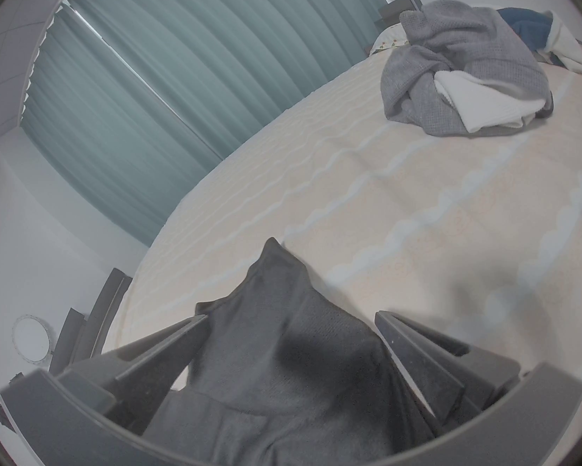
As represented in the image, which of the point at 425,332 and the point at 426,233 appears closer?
the point at 425,332

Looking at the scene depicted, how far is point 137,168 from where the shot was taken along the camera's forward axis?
1326 millimetres

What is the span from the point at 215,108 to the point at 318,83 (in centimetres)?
74.5

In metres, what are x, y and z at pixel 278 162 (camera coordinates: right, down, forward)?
(-0.027, -0.153, 0.378)

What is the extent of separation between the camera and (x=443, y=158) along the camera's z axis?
0.128m

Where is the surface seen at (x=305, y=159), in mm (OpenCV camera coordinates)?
(25, -125, 295)

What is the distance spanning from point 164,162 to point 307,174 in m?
1.635

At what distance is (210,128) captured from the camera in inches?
45.92

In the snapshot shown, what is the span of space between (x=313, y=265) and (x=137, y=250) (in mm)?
2716

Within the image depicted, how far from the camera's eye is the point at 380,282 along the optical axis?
0.362 ft

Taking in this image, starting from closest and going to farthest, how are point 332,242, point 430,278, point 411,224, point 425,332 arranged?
point 425,332
point 430,278
point 411,224
point 332,242

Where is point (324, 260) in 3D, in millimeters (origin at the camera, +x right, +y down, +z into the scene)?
(28, 23, 150)

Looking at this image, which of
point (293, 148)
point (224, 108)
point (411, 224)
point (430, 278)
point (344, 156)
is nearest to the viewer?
point (430, 278)

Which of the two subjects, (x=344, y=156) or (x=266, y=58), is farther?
(x=266, y=58)

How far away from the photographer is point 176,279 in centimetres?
35.0

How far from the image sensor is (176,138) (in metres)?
1.192

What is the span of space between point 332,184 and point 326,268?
107mm

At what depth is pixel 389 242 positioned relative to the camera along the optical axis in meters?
0.122

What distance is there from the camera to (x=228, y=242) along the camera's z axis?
0.945ft

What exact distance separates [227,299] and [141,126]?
1750mm

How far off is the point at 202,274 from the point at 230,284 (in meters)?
0.101

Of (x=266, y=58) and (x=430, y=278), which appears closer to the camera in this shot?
(x=430, y=278)

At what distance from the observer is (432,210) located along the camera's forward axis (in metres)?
0.113
